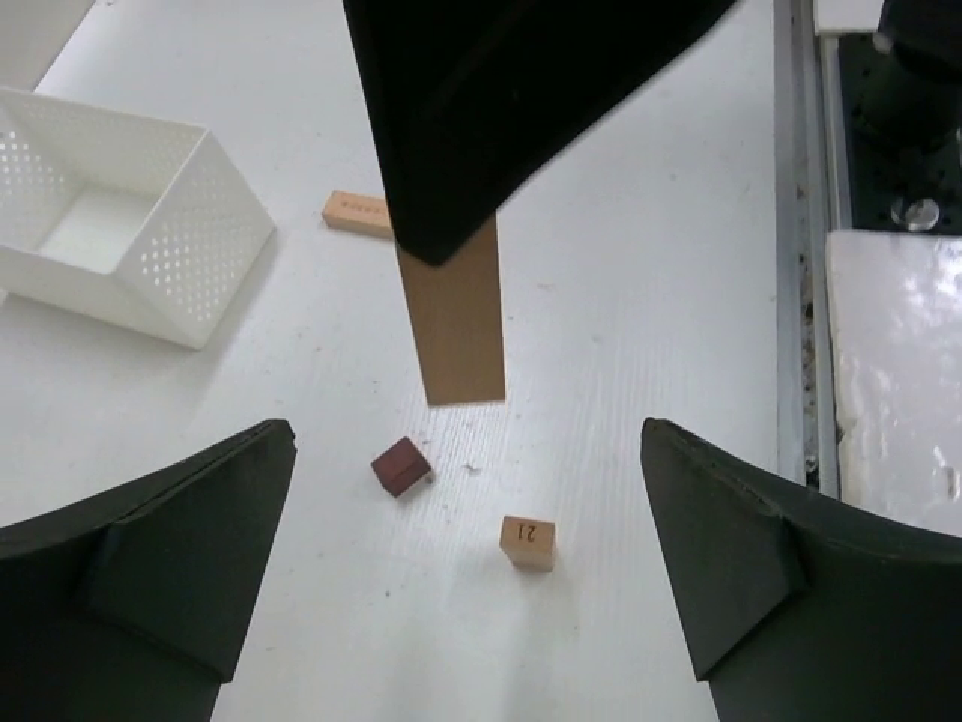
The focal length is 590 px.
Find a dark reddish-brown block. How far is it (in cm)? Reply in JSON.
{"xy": [403, 465], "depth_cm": 35.5}
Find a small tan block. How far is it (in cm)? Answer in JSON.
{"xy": [528, 542], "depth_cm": 27.3}
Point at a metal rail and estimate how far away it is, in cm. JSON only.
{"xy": [797, 300], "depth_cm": 40.0}
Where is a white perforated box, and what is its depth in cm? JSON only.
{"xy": [121, 226], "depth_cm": 48.4}
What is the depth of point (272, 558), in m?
0.358
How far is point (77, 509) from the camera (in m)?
0.092
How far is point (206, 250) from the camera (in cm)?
40.1
